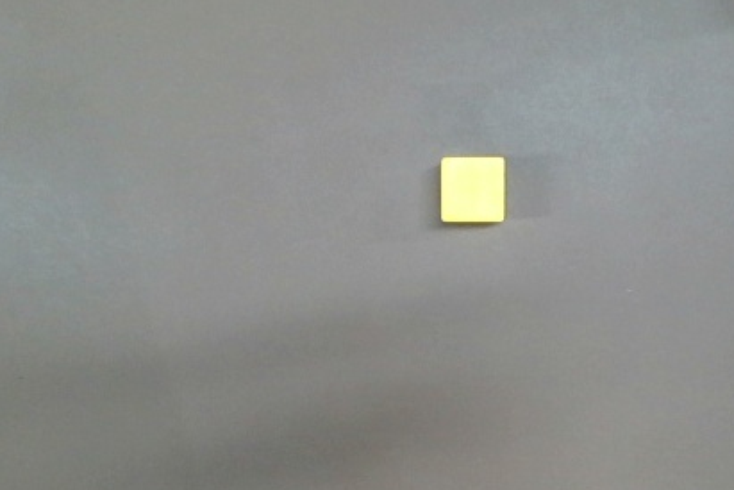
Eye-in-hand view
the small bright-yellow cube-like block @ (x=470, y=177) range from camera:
54.5 centimeters
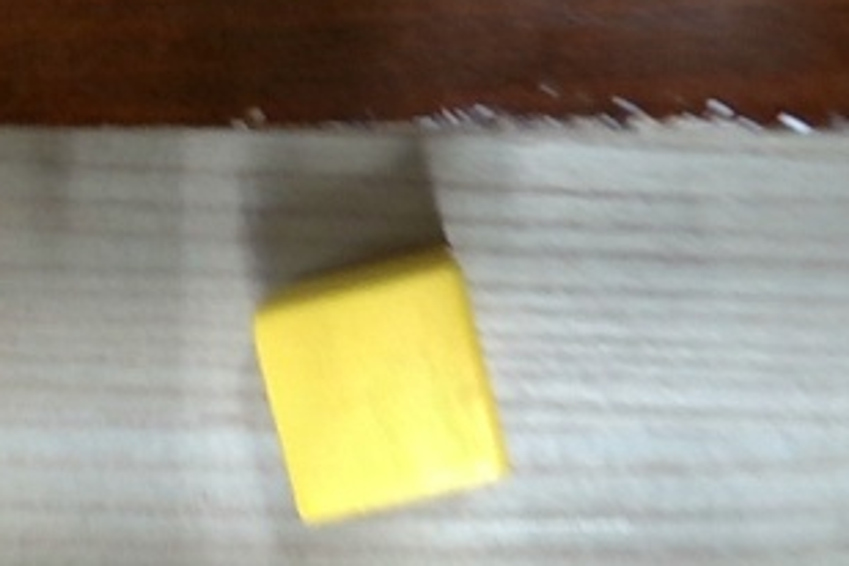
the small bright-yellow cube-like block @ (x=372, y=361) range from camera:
23.6 centimeters
